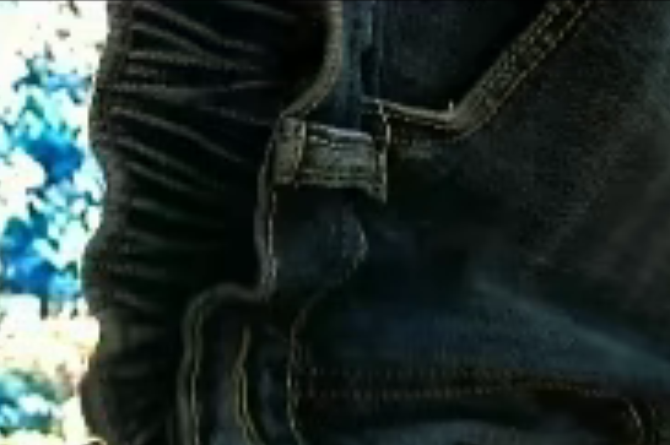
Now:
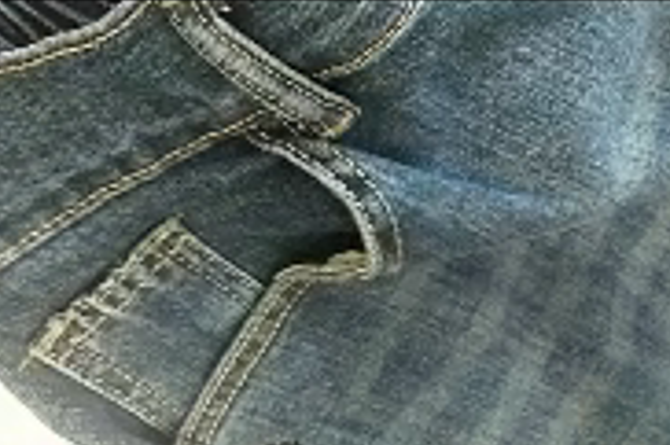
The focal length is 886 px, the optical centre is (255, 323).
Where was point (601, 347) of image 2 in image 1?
out of view
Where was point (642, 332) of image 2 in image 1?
out of view
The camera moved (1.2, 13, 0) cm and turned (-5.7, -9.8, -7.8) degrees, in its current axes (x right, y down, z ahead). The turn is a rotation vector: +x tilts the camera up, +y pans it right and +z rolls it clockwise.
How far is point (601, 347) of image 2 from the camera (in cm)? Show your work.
In image 1: out of view, so can't triangulate
Depth ≈ 28.3 cm
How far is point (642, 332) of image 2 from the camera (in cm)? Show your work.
In image 1: out of view, so can't triangulate
Depth ≈ 28.7 cm
